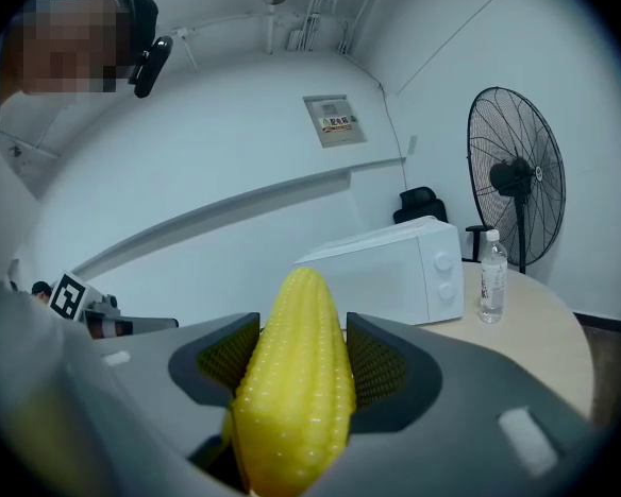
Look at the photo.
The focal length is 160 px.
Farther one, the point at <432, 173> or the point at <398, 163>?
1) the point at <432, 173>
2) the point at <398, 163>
2
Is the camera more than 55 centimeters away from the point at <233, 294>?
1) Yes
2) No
1
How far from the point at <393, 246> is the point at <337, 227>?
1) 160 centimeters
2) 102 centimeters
2
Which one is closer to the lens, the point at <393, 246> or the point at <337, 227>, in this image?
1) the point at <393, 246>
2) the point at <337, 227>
1
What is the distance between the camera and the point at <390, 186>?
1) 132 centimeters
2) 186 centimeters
1
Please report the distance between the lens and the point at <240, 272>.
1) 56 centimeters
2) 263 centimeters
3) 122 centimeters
3
